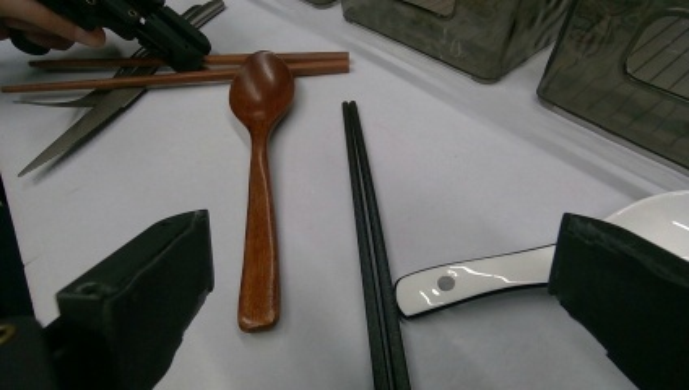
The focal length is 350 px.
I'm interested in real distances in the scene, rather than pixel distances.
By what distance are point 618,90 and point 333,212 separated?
148mm

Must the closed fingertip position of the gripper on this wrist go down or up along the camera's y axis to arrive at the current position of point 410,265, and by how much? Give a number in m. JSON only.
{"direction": "down", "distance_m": 0.023}

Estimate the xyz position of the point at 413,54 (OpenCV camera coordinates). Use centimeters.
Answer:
(4.9, -10.0, 25.1)

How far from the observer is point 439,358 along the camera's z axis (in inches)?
4.88

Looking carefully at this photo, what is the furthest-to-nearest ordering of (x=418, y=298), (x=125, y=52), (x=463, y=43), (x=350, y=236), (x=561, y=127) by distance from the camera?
1. (x=125, y=52)
2. (x=463, y=43)
3. (x=561, y=127)
4. (x=350, y=236)
5. (x=418, y=298)

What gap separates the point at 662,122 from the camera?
0.161 metres

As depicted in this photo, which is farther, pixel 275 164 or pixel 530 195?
pixel 275 164

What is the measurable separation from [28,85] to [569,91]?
37.1 centimetres

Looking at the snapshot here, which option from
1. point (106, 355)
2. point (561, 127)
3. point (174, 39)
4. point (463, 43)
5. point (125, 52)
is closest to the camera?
point (106, 355)

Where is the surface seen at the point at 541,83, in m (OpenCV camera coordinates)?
(0.112, -0.063, 0.199)

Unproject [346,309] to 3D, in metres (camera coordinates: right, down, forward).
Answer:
(0.001, 0.045, 0.139)

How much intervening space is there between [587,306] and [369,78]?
0.196 m

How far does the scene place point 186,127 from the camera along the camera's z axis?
224mm

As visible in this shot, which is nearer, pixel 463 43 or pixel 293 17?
pixel 463 43

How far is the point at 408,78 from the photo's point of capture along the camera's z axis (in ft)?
0.766

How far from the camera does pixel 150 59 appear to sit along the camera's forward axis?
0.267 metres

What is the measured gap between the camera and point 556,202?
16.1 cm

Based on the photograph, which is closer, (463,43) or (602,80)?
(602,80)

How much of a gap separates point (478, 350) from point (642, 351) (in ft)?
0.216

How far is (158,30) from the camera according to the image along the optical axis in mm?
237

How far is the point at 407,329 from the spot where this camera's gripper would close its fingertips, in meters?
0.050

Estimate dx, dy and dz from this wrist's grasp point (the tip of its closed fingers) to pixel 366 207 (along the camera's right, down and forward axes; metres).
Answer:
(0.002, -0.001, 0.055)

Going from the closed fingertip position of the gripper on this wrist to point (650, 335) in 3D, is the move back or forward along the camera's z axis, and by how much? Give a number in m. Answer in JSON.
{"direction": "back", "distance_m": 0.050}

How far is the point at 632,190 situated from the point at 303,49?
0.747 feet

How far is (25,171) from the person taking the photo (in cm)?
20.6

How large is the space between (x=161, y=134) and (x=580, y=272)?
22.9 centimetres

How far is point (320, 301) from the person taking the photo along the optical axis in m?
0.142
